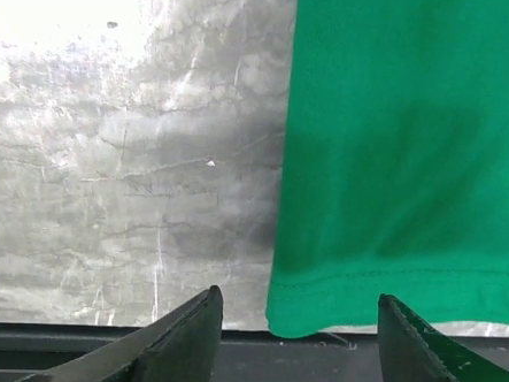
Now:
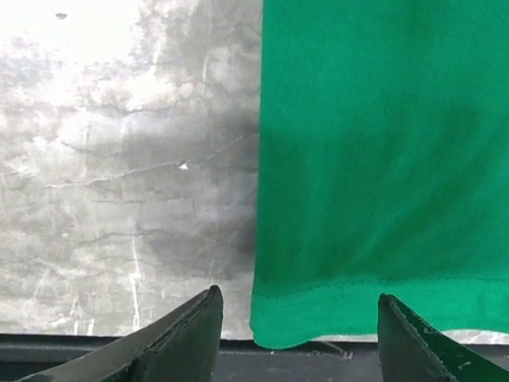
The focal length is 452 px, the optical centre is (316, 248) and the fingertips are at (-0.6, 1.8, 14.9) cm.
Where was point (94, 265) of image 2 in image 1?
[120, 256]
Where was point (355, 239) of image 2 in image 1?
[366, 233]
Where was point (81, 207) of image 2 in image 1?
[112, 200]
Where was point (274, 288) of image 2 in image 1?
[290, 278]
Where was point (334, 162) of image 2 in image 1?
[351, 160]
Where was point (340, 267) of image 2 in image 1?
[352, 259]
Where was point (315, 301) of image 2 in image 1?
[327, 291]
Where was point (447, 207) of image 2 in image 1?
[450, 204]
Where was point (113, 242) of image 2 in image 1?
[140, 233]
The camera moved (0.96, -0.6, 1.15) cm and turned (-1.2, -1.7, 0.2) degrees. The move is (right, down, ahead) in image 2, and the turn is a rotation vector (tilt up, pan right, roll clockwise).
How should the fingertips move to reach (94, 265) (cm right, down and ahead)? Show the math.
Match in image 1: (120, 256)
Lens distortion: small
Without the rotation = (120, 256) rotated by (1.2, 1.7, -0.2) degrees = (136, 247)
Shift in x = 136 - 94 = 42 px
Pixels from centre = 136 - 316 = -180 px
Depth = (focal length * move right - pixels from centre * move ahead) / shift = (452 * 0.96 - (-180) * 1.15) / 42 = (433.92 - (-207)) / 42 = 640.92 / 42 = 15.3 cm
Right of the camera = (x - centre x) * depth / focal length = (94 - 316) * 15.3 / 452 = -7.5 cm
Down from the camera = (y - centre y) * depth / focal length = (265 - 248) * 15.3 / 452 = 0.6 cm
Offset = (right, down, depth) - fingertips = (-7.5, 0.6, 15.3) - (-0.6, 1.8, 14.9) = (-6.9, -1.2, 0.4) cm
Would the fingertips close on that exact spot? no
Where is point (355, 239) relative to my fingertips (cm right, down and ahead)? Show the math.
Match in image 1: (366, 233)
Lens distortion: small
Without the rotation = (366, 233) rotated by (1.2, 1.7, -0.2) degrees = (380, 223)
Shift in x = 380 - 355 = 25 px
Pixels from centre = 380 - 316 = 64 px
Depth = (focal length * move right - pixels from centre * move ahead) / shift = (452 * 0.96 - 64 * 1.15) / 25 = (433.92 - 73.6) / 25 = 360.32 / 25 = 14.4 cm
Right of the camera = (x - centre x) * depth / focal length = (355 - 316) * 14.4 / 452 = 1.2 cm
Down from the camera = (y - centre y) * depth / focal length = (239 - 248) * 14.4 / 452 = -0.3 cm
Offset = (right, down, depth) - fingertips = (1.2, -0.3, 14.4) - (-0.6, 1.8, 14.9) = (1.8, -2.1, -0.5) cm
Would the fingertips close on that exact spot? maybe
